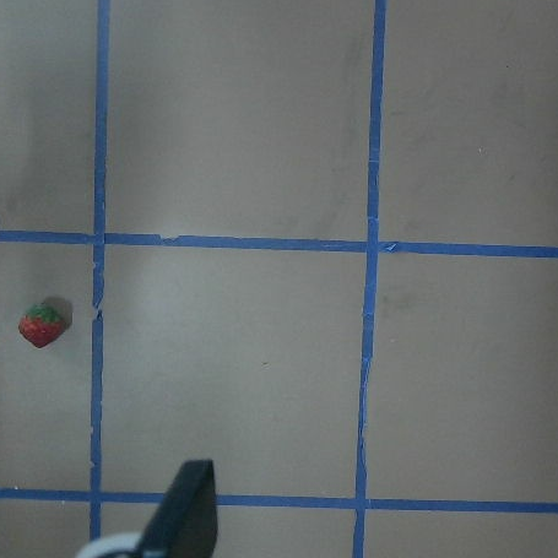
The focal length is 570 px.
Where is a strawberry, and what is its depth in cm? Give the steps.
Location: (41, 325)
Edges: (26, 339), (55, 311)
Size in pixels = sqrt((55 - 26)^2 + (339 - 311)^2) = 40 px
Actual size ≈ 3.2 cm
Distance from the camera = focal length * actual size / size in pixels = 570 * 3.2 / 40 = 45.6 cm
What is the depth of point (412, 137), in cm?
50.6
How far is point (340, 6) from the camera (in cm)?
49.8
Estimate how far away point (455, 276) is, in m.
0.514
